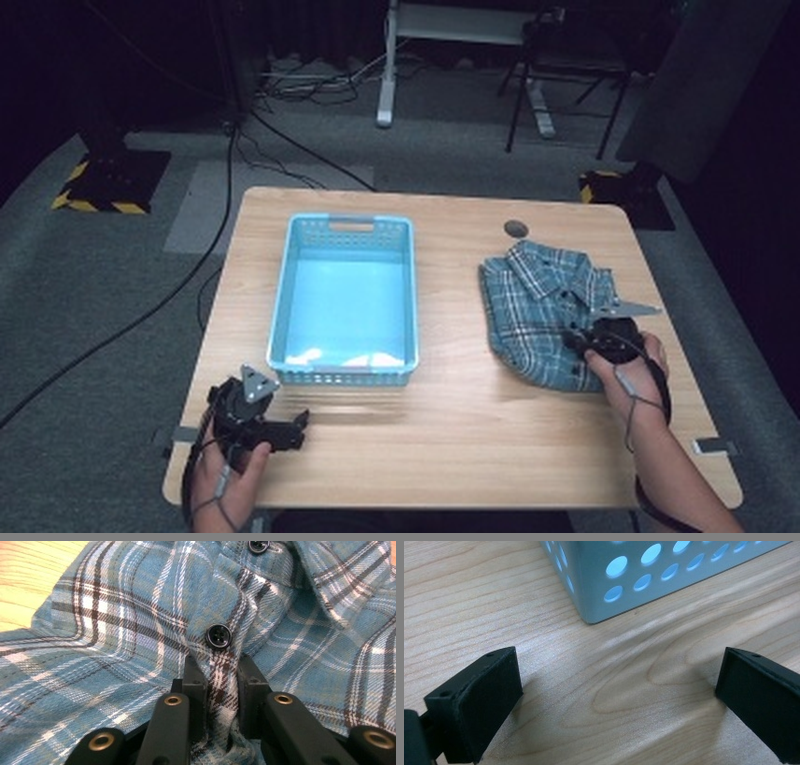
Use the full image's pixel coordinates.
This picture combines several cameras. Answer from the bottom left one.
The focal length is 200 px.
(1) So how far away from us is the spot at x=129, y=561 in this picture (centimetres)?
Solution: Depth: 12.5cm.
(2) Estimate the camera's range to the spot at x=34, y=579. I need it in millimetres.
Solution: I'd say 166mm.
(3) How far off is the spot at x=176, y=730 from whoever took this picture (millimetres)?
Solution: Somewhere near 55mm.
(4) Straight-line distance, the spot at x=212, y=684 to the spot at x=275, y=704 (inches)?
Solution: roughly 1.0in
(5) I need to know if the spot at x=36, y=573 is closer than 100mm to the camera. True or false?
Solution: false
